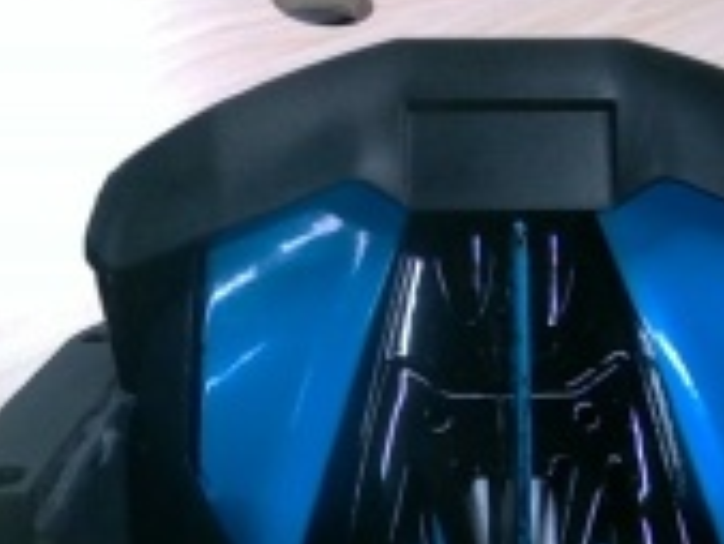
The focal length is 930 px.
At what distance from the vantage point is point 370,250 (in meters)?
0.08

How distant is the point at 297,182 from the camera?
0.249 feet

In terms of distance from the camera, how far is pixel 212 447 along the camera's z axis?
3.03 inches

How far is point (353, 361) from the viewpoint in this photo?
3.01 inches

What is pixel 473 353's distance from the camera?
2.99 inches

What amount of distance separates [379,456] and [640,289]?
25mm

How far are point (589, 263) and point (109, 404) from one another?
1.64 inches

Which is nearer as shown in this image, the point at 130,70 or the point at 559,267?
the point at 559,267

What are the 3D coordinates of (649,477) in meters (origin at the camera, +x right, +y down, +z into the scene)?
(0.023, 0.017, 0.074)

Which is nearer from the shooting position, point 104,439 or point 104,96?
point 104,439

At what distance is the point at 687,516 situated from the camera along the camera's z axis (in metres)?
0.07

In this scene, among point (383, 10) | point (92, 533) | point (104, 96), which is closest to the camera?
point (92, 533)

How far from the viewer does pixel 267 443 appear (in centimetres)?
7.7

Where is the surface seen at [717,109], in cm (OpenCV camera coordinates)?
(2.9, -1.3, 7.5)

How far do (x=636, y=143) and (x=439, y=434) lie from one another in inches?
1.12

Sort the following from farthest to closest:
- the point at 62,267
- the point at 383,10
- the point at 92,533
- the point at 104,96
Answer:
the point at 383,10 > the point at 104,96 > the point at 62,267 > the point at 92,533

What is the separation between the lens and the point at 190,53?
40.9 centimetres

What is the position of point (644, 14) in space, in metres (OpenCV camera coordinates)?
(0.149, -0.135, 0.490)

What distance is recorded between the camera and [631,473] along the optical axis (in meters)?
0.07

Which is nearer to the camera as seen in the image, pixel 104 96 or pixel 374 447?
pixel 374 447

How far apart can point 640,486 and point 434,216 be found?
0.090 ft

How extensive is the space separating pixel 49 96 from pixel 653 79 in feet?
1.11

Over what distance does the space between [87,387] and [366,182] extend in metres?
0.03
